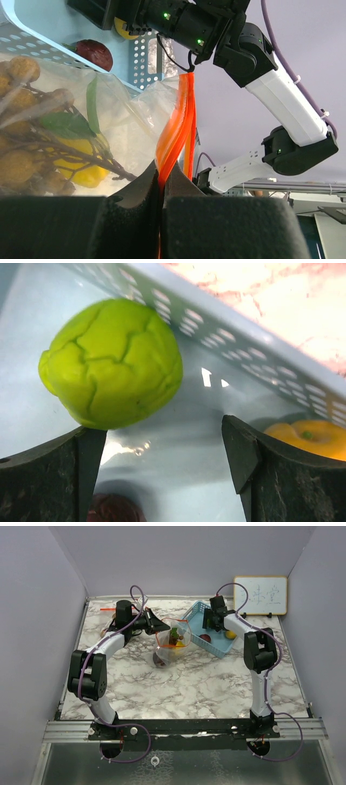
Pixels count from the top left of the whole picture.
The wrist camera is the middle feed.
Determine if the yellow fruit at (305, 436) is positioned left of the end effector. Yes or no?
No
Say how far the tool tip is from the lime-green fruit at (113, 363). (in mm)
About 68 millimeters
